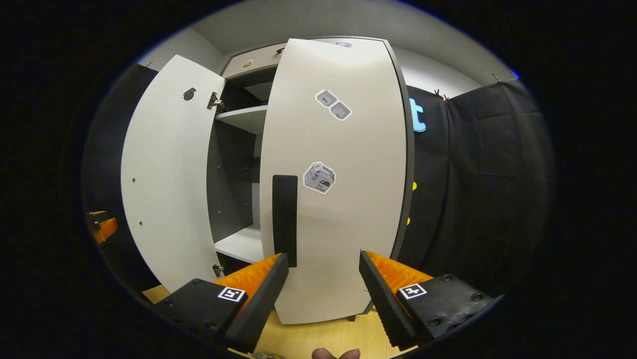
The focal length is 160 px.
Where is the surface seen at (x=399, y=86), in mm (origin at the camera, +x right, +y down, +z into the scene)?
(178, -244, 256)

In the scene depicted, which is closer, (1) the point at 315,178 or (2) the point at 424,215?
(1) the point at 315,178

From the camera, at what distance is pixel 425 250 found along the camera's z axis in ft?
2.825

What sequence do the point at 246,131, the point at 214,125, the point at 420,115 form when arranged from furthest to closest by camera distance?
the point at 420,115, the point at 246,131, the point at 214,125

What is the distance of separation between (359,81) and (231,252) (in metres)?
0.604

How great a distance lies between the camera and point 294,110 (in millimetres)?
279

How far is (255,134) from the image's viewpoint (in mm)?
607

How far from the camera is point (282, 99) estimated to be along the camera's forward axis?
28.1 cm

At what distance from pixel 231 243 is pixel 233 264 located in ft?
0.440

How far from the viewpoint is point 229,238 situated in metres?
0.473

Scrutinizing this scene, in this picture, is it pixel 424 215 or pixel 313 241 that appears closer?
pixel 313 241

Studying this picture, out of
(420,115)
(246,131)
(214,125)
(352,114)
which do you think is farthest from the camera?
(420,115)

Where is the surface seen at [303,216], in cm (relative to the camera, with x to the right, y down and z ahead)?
(-2.9, 6.9, 28.8)

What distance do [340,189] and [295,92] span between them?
0.239m

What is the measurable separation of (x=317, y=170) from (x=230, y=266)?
1.718 ft

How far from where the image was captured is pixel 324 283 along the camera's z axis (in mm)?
297

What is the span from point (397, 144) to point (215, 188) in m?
0.496

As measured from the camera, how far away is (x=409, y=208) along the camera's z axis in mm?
266

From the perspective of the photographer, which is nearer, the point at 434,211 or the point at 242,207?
the point at 242,207

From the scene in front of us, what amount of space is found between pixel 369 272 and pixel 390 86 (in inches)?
14.60

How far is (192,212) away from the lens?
1.011 feet

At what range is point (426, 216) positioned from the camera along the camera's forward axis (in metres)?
0.841

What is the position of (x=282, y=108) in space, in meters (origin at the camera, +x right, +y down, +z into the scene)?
(-0.074, -0.169, 0.281)
